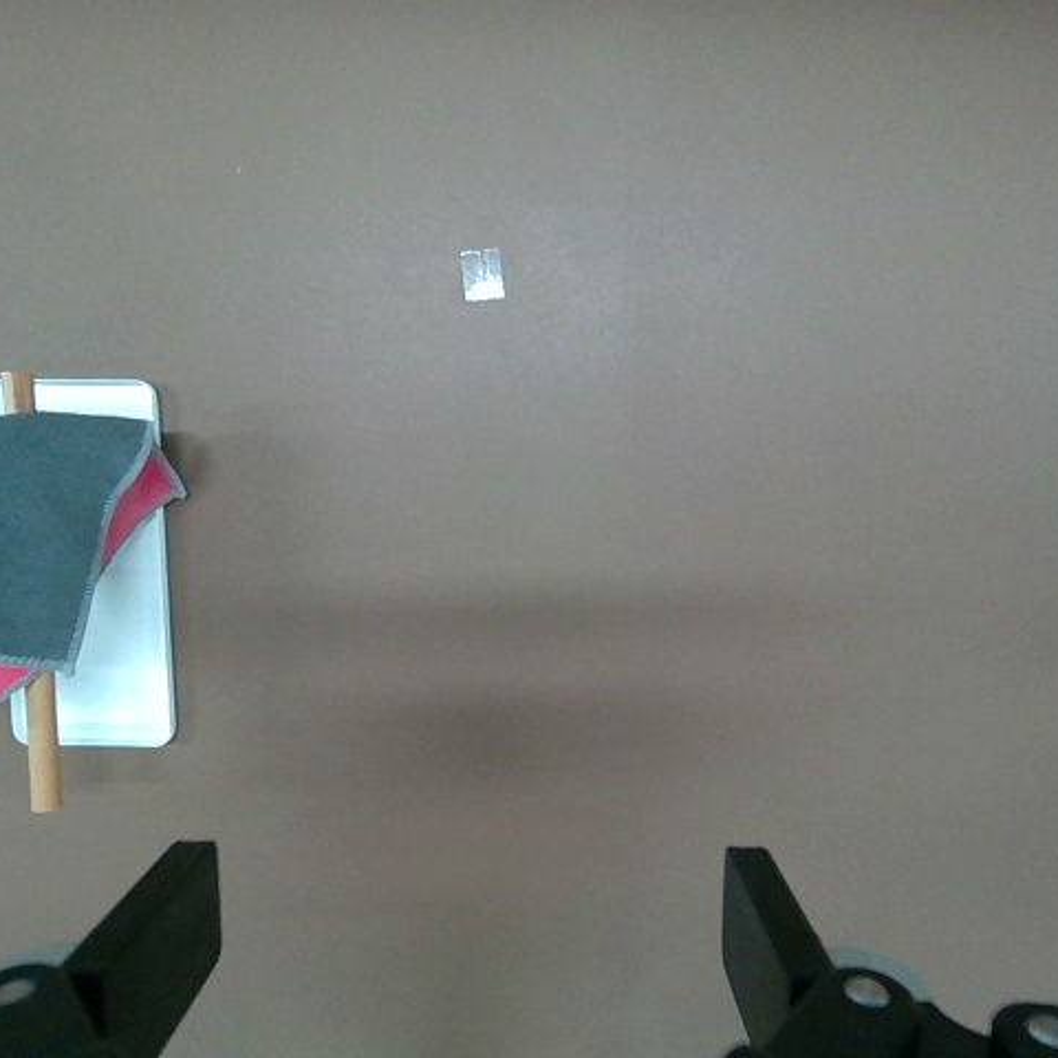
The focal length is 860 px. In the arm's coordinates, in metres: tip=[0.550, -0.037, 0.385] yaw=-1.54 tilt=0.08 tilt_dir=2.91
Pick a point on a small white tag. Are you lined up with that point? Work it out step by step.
Small white tag: at (483, 274)
Where the gripper would land: (526, 534)
Gap right in the picture ≈ -0.022 m
Gap up in the picture ≈ 0.163 m
Picture right, in the arm's axes = (cos(yaw), sin(yaw)) = (cos(-1.54), sin(-1.54)) = (0.031, -1.000)
Picture up, in the arm's axes = (-sin(yaw), cos(yaw)) = (1.000, 0.031)
Move = gap right × picture right + gap up × picture up = -0.022 × (0.031, -1.000) + 0.163 × (1.000, 0.031) = (0.162, 0.027) m
New position = tip + move = (0.550, -0.037) + (0.162, 0.027) = (0.712, -0.010) m
Distance to move = √(0.162² + 0.027²) = 0.164 m
Lined up (within 0.02 m)? 0.164 ≥ 0.02, so no
